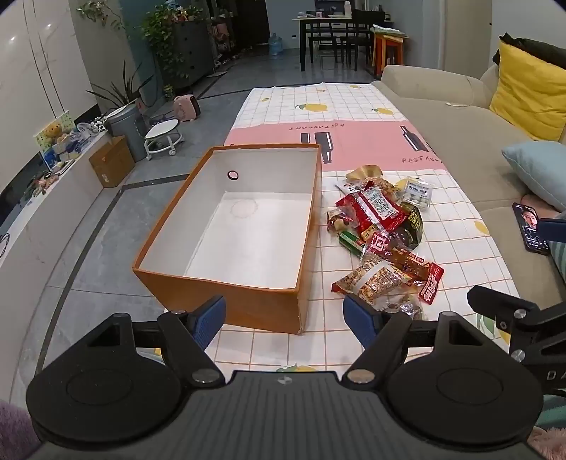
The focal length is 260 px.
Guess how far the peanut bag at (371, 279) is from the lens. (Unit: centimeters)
32.3
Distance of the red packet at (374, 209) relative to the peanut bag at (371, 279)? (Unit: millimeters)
147
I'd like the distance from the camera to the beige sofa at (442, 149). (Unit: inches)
24.4
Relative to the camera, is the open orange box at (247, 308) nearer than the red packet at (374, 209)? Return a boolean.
True
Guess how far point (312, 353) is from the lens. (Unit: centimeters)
31.6
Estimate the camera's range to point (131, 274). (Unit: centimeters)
95.8
